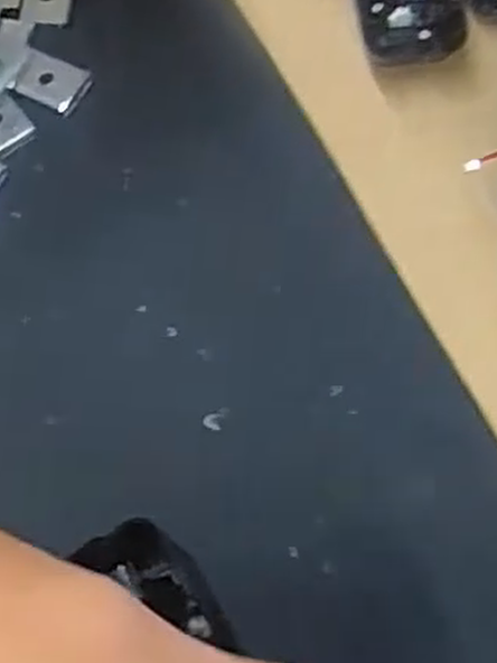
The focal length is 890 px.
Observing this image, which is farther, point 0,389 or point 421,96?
point 421,96

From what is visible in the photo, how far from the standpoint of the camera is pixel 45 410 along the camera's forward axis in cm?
31.1

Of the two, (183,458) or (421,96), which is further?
(421,96)

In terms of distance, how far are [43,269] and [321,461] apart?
12.5 centimetres

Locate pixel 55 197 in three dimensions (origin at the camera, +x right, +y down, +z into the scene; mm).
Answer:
(-73, -50, 337)

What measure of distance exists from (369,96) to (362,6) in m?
0.039

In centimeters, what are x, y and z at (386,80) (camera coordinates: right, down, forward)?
(5.7, -10.4, 36.5)

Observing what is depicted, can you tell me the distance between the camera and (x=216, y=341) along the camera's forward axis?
1.040 ft

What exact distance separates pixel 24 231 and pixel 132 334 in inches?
2.35

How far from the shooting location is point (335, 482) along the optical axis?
0.298 metres

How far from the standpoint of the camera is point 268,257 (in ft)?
1.064

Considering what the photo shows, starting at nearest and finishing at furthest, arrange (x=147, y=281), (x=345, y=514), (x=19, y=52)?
1. (x=345, y=514)
2. (x=147, y=281)
3. (x=19, y=52)

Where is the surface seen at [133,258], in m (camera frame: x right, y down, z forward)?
(-0.042, -0.027, 0.326)

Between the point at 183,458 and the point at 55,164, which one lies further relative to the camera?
the point at 55,164

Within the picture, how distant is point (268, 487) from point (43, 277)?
0.114 m

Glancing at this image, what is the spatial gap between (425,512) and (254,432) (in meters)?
0.063

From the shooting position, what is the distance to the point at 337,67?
1.203 feet

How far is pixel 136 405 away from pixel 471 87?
0.620 feet

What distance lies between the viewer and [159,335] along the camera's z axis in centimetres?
31.8

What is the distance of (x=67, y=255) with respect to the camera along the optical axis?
330 millimetres

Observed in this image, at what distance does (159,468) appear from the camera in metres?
0.303

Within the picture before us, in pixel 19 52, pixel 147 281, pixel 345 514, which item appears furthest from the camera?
pixel 19 52

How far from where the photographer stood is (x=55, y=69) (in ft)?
1.165
